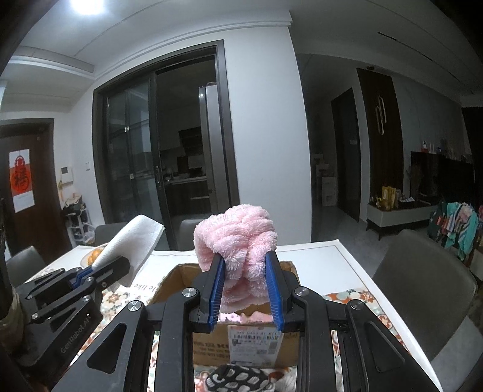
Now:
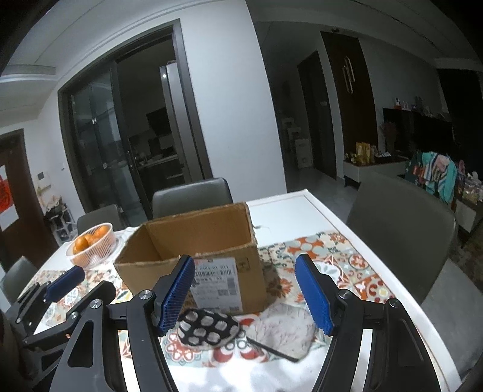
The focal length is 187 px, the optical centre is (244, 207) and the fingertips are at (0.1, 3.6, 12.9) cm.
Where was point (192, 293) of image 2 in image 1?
[230, 350]
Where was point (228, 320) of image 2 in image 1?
[261, 375]
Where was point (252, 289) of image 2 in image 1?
[291, 351]
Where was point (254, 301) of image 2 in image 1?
[288, 359]
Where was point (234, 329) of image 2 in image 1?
[264, 383]
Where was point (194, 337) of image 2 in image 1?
[223, 388]
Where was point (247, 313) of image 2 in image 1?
[277, 367]
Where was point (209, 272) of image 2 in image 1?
[255, 336]
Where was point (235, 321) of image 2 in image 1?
[266, 375]
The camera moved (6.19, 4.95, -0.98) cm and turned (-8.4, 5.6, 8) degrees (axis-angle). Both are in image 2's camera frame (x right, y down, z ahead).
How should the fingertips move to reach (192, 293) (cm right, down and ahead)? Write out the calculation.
Match in image 1: (230, 350)
Lens distortion: too large to triangulate
Estimated depth ~ 25.3 cm
Right of the camera ~ -7.8 cm
Down from the camera ~ 13.0 cm
From the fingertips = (right, down, depth) - fingertips = (-7.8, 13.0, 25.3) - (0.1, 3.6, 12.9) = (-7.9, 9.4, 12.4) cm
Is that point where the fingertips would close? no
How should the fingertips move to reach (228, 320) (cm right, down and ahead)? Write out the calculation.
Match in image 1: (261, 375)
Lens distortion: too large to triangulate
Estimated depth ~ 24.6 cm
Right of the camera ~ -2.4 cm
Down from the camera ~ 17.2 cm
From the fingertips = (right, down, depth) - fingertips = (-2.4, 17.2, 24.6) - (0.1, 3.6, 12.9) = (-2.5, 13.6, 11.7) cm
Is that point where the fingertips would close? no
